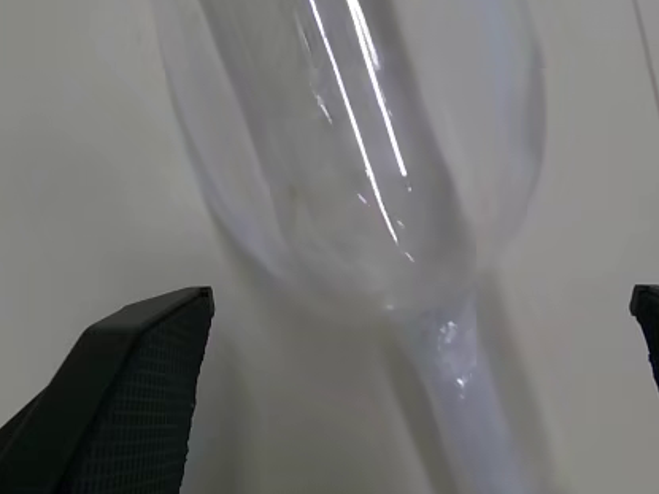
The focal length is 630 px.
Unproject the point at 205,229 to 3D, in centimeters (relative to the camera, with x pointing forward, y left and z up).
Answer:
(13.5, 2.6, 0.4)

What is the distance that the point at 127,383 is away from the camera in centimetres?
6.9

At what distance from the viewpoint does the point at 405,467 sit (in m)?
0.140

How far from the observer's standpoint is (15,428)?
65 millimetres

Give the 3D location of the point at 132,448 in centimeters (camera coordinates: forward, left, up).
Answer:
(7.0, 2.2, -2.2)

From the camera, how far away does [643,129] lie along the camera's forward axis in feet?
0.587

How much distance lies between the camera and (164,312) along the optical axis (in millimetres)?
84

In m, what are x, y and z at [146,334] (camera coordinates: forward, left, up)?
(0.075, 0.021, -0.010)

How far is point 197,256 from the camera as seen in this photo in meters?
0.134

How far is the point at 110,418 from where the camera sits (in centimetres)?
6.5

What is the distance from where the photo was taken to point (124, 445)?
68 mm

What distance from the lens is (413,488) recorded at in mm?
141
